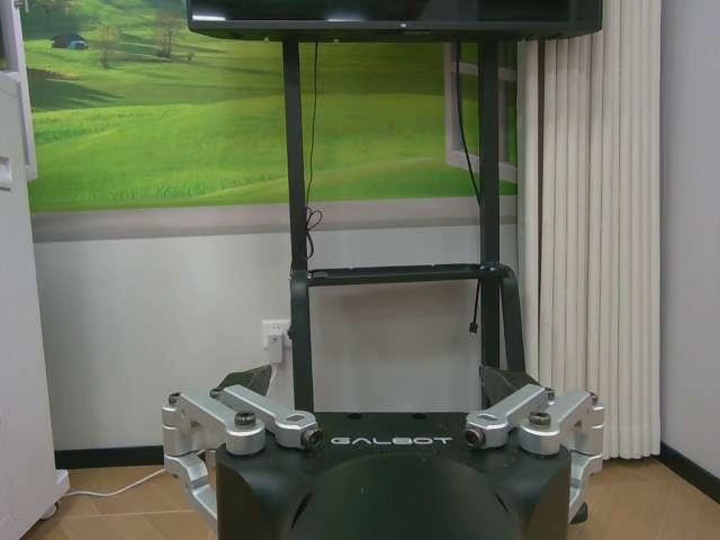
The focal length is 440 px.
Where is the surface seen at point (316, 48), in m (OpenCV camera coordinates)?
(-0.108, -0.632, 1.224)

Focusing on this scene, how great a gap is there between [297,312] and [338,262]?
30.6cm

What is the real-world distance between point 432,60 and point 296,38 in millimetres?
423

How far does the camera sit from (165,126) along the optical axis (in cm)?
124.7

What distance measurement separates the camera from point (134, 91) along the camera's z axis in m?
1.233

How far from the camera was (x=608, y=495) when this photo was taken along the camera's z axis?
1.131m

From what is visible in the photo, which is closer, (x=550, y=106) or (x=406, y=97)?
(x=550, y=106)

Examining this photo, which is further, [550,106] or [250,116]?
[250,116]

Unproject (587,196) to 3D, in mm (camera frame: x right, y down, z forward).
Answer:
(627, -211, 1181)

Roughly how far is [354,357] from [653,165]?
0.983 m

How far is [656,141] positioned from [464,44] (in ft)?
1.926

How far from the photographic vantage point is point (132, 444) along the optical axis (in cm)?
134.0

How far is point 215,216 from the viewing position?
1279 mm

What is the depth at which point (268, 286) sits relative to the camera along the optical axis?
1.308 meters

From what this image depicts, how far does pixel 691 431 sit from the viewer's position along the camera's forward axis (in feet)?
3.828

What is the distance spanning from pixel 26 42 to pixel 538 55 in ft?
4.584

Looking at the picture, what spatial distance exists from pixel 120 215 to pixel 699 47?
5.206 ft

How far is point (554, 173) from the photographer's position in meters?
1.166

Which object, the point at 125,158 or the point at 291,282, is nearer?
the point at 291,282

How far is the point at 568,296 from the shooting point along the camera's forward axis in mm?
1199

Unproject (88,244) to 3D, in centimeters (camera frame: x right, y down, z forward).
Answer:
(-77.8, -8.7, 127.1)
